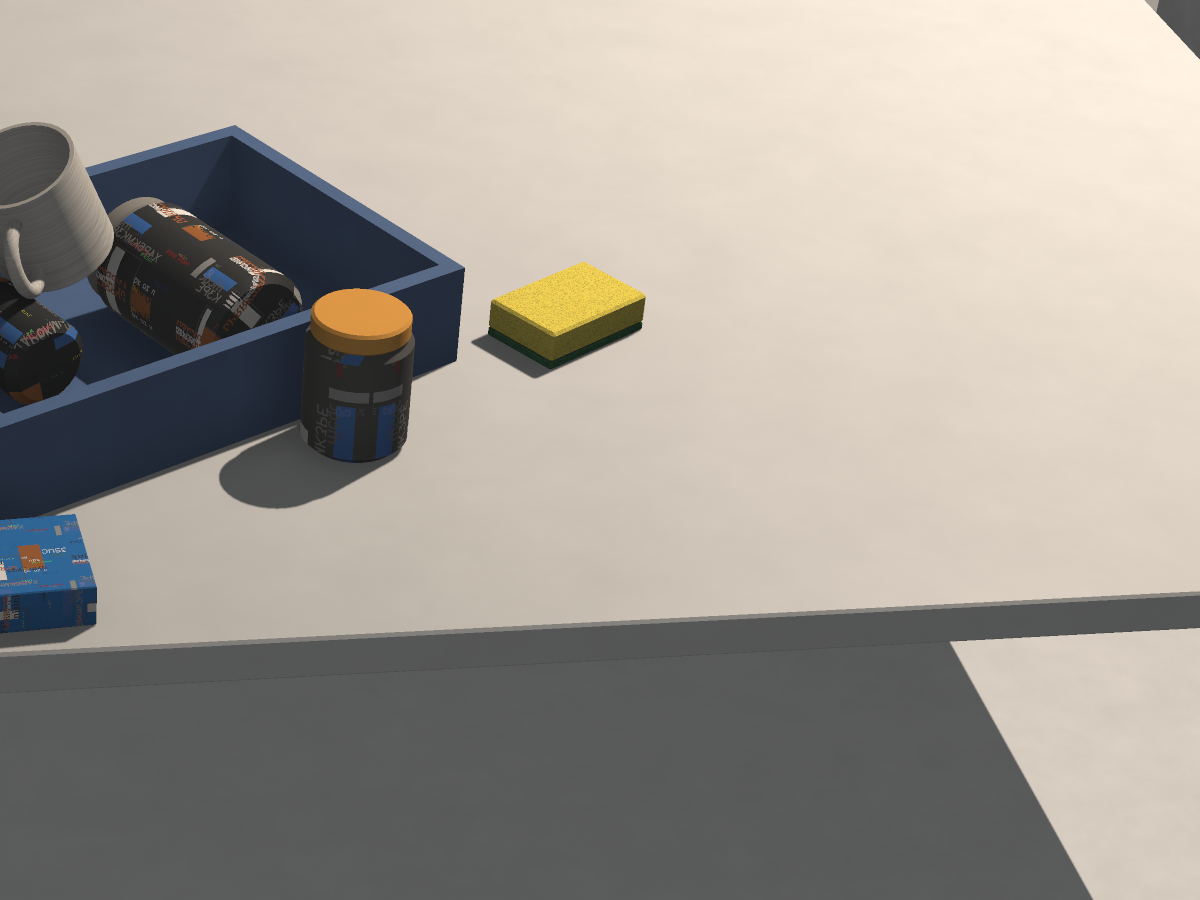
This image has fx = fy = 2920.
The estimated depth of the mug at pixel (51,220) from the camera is 1.93 meters.
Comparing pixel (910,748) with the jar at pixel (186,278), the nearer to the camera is the jar at pixel (186,278).
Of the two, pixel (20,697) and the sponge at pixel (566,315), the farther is pixel (20,697).
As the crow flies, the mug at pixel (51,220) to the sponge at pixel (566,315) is 0.37 meters.
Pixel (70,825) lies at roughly 2.76 meters from the camera.
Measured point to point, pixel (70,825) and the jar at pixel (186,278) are 0.96 meters apart.
